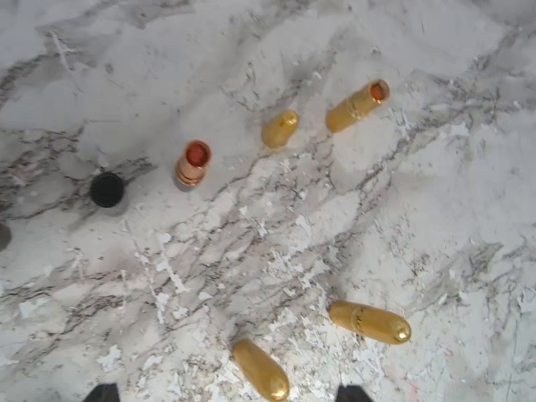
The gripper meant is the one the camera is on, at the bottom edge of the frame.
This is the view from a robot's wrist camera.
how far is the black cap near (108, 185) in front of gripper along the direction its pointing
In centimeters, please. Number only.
12.2
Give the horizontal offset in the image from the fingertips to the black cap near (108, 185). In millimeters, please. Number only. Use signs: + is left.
+66
